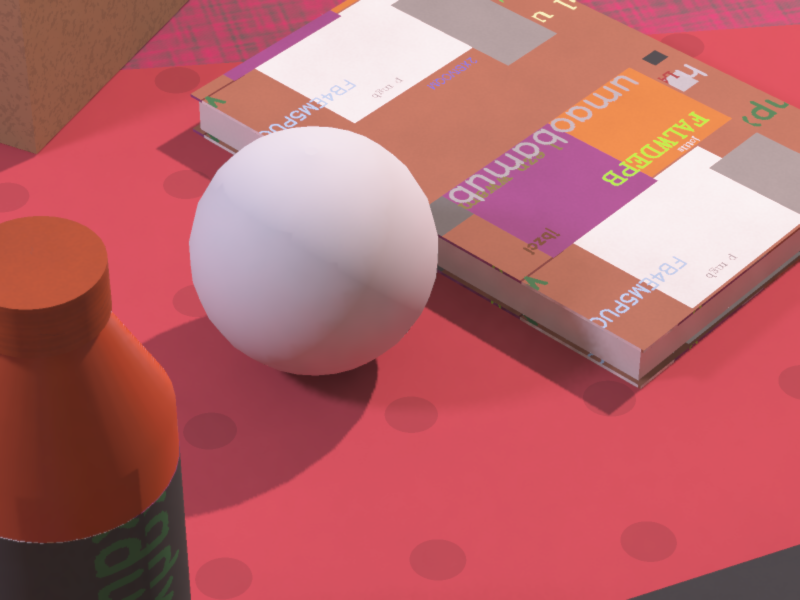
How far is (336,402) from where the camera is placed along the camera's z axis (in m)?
0.676

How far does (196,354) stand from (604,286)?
114mm

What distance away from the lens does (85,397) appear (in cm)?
51.4

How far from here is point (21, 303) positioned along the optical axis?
1.639 feet

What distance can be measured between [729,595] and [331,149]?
0.507 feet

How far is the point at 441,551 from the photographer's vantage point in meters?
0.634

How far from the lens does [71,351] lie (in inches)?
20.12

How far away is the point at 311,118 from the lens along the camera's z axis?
75.1cm

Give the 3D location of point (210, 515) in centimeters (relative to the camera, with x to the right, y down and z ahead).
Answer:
(-4.9, 5.5, 64.3)

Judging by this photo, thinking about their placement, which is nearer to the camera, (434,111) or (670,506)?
(670,506)

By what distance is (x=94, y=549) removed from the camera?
529 millimetres

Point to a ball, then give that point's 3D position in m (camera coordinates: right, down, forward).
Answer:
(313,250), at (-0.022, -0.013, 0.639)

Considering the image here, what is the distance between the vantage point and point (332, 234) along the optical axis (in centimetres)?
63.9

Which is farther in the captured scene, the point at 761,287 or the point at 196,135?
the point at 196,135

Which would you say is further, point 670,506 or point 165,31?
point 165,31

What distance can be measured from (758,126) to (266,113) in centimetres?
14.7

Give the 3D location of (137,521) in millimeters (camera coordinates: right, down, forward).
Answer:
(-56, 47, 532)

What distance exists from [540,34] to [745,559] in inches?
8.57
